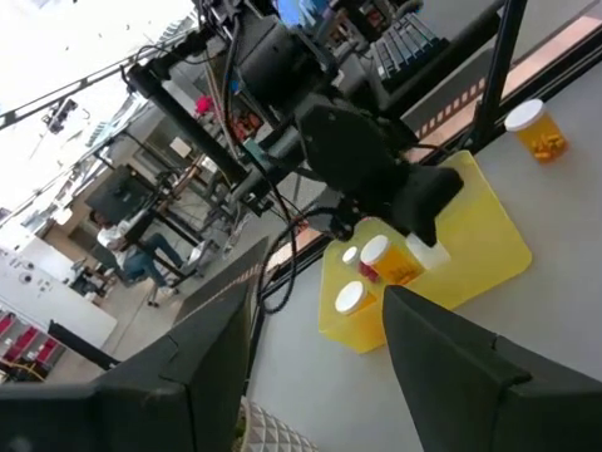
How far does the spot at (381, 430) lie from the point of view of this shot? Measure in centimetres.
That's 42.1 centimetres.
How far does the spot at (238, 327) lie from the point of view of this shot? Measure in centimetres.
That's 8.6 centimetres.
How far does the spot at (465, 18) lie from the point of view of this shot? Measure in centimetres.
That's 88.8 centimetres.
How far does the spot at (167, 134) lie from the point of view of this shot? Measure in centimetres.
That's 508.6 centimetres.
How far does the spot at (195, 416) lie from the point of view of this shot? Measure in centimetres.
That's 5.9 centimetres.
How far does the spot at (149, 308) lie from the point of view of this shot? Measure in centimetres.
That's 502.0 centimetres.
